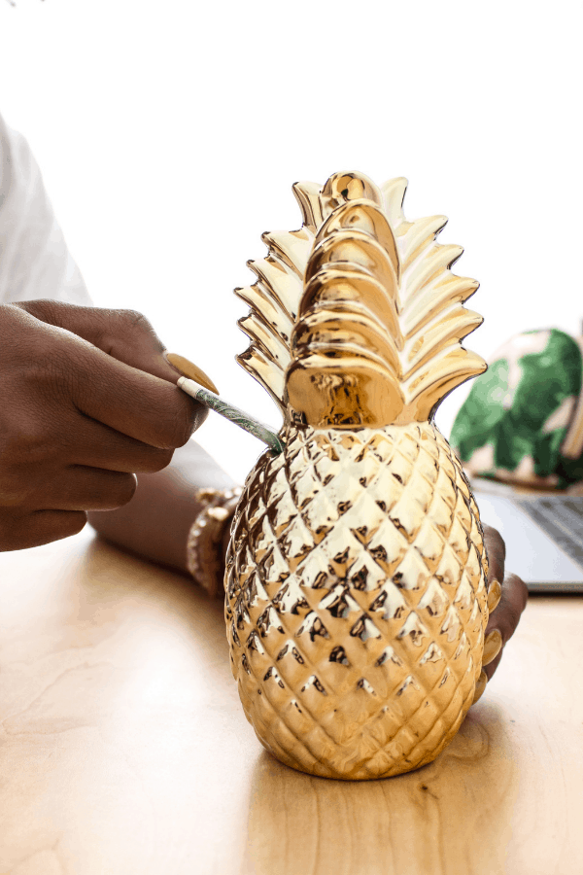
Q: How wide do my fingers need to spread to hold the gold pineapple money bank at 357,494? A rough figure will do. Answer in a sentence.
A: I'd say 9 centimeters.
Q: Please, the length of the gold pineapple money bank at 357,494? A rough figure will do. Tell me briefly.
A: Around 25 centimeters, longest side.
